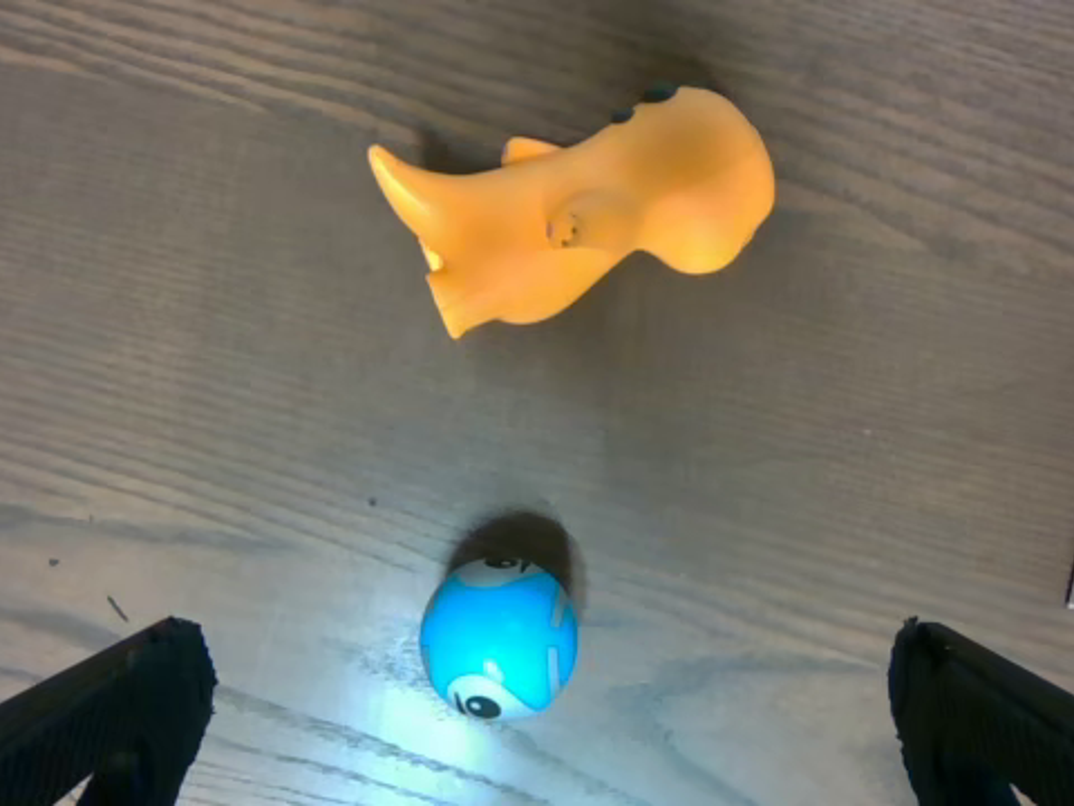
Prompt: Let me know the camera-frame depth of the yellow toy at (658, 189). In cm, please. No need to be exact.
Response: 26 centimetres

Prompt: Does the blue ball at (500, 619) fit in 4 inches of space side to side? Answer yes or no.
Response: Yes

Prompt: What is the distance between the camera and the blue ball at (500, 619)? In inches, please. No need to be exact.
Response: 10 inches

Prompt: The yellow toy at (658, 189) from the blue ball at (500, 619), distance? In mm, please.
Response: 161 millimetres

